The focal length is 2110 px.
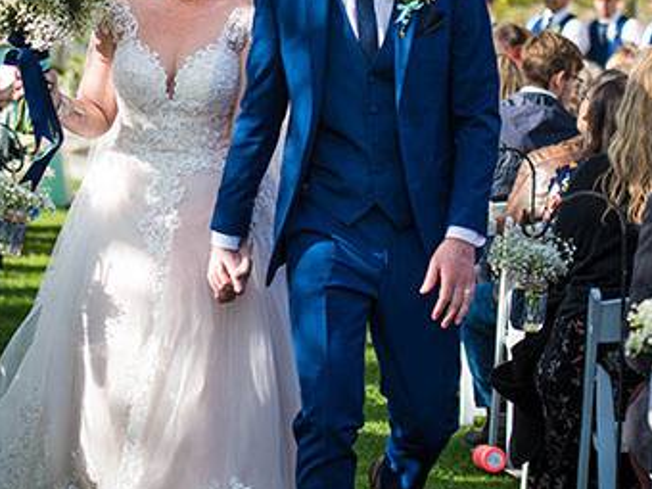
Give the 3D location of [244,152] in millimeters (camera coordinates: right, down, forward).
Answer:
(-246, -278, 6384)

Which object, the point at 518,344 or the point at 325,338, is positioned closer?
the point at 325,338

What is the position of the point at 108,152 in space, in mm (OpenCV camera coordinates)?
(-757, -320, 7321)

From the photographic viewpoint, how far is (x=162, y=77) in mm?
7129

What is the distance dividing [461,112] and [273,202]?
1.06m

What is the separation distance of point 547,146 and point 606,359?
270 centimetres

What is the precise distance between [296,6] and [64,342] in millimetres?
1579

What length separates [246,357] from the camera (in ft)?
22.6

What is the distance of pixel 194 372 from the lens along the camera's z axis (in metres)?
6.84

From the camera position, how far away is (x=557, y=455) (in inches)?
293

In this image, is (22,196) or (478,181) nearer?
(478,181)

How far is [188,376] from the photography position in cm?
684

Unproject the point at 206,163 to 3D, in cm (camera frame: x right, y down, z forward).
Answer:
(-41, -27, 714)

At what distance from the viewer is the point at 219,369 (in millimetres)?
6872

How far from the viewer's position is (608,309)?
22.0ft

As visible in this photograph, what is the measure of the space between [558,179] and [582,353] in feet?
4.40

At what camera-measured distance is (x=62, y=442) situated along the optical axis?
23.2 ft

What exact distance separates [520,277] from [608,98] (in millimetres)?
1203

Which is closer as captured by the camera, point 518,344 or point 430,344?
point 430,344

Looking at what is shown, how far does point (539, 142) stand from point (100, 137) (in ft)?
8.98

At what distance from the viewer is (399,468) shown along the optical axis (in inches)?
259
